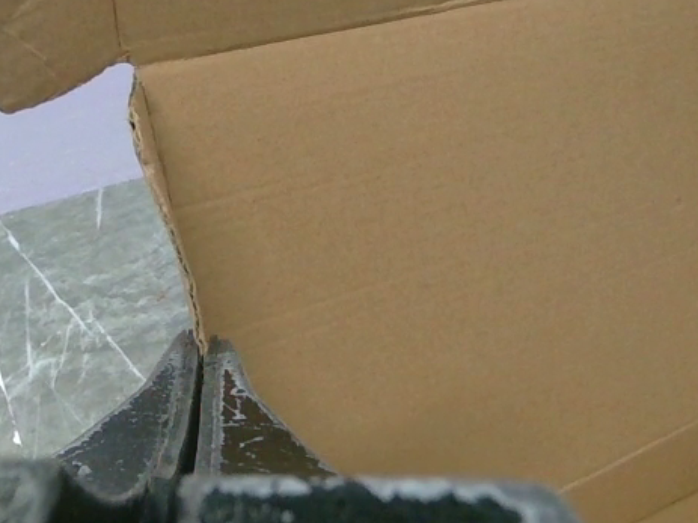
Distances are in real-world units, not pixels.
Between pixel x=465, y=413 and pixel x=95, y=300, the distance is 29 centimeters.
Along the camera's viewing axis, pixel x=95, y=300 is 43 centimeters out.
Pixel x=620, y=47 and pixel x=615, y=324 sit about 10 centimeters from each other.
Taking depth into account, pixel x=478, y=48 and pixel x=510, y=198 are 5 centimeters apart.
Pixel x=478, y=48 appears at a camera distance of 21 centimeters.
